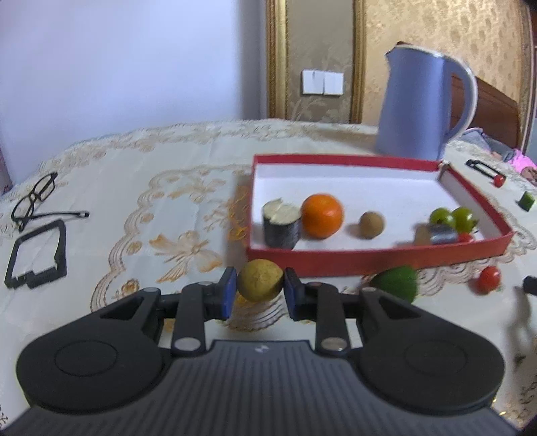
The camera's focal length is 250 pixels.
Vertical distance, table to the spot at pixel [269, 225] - 0.026 m
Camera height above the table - 0.155 m
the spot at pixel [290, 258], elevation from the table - 0.025 m
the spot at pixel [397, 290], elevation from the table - 0.019 m
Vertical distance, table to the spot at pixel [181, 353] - 0.091 m
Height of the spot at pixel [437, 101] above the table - 0.131 m
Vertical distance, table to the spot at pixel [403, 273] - 0.027 m
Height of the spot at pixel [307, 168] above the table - 0.016 m
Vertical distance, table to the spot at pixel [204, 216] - 0.000 m
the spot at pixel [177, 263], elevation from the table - 0.000 m
